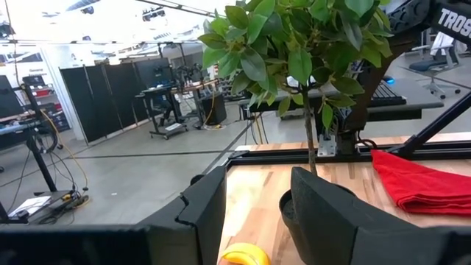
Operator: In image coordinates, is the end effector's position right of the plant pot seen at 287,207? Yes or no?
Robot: no
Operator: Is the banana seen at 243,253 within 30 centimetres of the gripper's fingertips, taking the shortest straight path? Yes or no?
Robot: no
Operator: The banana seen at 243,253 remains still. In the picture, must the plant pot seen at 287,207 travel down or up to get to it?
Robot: down
